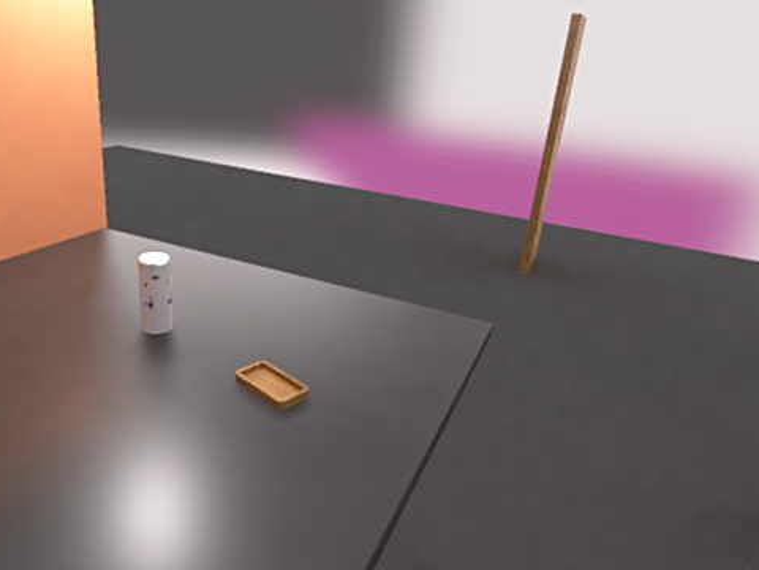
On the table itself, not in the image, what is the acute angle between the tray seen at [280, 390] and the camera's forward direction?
~52 deg.
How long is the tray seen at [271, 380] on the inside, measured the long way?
~0.099 m.
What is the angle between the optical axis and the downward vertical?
~68 deg.
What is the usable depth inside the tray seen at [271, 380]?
~0.011 m.
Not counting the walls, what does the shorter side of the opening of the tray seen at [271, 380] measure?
~0.049 m.
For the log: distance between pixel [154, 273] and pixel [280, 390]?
~0.293 m.
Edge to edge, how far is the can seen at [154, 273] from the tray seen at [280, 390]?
~0.191 m.
